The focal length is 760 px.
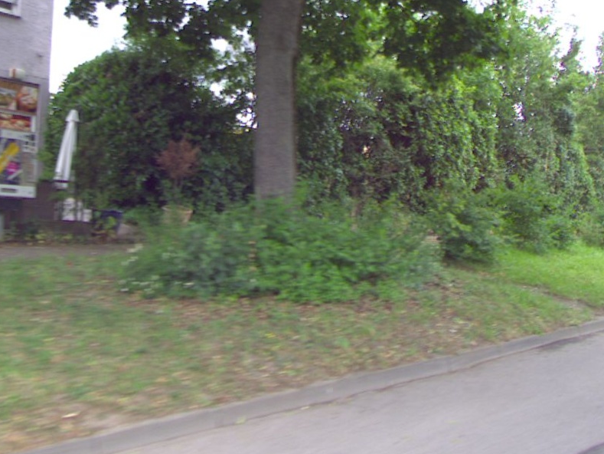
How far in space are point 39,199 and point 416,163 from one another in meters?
10.3

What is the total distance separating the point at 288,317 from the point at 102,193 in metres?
6.72

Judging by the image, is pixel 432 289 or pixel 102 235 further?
pixel 102 235

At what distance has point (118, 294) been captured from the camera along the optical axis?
23.3 feet

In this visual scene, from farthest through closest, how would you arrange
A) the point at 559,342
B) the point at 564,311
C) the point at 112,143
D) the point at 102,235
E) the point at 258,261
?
1. the point at 112,143
2. the point at 102,235
3. the point at 564,311
4. the point at 559,342
5. the point at 258,261

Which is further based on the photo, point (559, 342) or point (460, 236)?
point (460, 236)

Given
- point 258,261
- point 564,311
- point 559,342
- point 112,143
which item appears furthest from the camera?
point 112,143

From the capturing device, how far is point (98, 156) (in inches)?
499

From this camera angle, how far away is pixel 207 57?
51.2 ft

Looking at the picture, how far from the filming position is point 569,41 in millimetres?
27567

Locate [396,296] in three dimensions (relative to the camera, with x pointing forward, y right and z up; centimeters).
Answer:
(855, 98, -72)

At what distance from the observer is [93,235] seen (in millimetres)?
12493

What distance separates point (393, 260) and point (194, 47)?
26.6 ft

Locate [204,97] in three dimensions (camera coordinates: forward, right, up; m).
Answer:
(16.66, -2.18, 2.74)

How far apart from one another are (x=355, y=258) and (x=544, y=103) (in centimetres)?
1750

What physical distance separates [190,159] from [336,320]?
7996 mm

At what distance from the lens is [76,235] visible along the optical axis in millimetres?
12387

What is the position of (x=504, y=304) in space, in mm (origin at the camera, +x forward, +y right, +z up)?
(9583, 2320, -862)

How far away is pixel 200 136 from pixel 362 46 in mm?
3755

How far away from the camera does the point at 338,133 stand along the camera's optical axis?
1728 centimetres

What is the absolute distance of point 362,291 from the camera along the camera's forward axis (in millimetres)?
8309

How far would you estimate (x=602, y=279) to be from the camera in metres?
12.6

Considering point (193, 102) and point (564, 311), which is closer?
point (564, 311)
